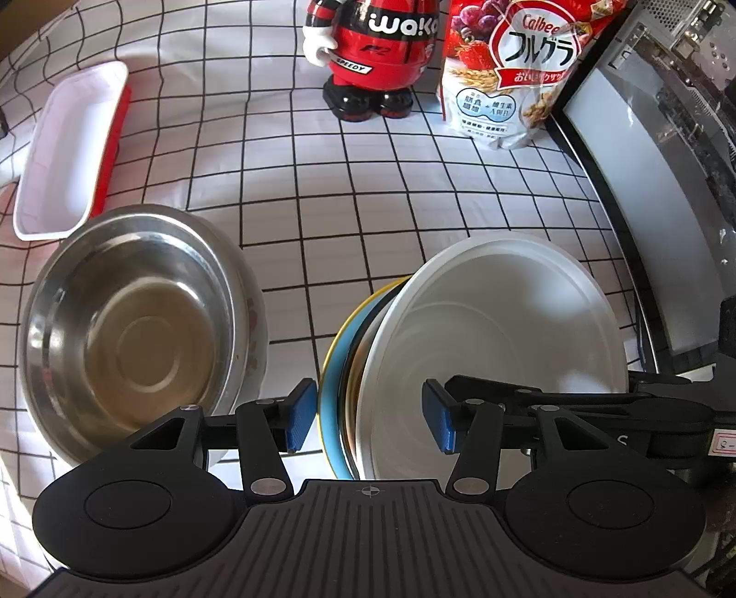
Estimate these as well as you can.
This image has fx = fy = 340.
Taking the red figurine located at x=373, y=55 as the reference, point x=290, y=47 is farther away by 4.8 cm.
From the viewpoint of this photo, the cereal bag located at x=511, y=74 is 24.4 cm away.
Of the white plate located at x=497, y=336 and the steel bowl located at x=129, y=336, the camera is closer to the white plate.
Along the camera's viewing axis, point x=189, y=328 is 21.6 cm out.
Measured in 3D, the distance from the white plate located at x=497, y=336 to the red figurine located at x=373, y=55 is 23.7 cm.
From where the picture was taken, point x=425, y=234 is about 28.4 cm away.
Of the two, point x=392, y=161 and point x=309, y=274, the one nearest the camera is point x=309, y=274.
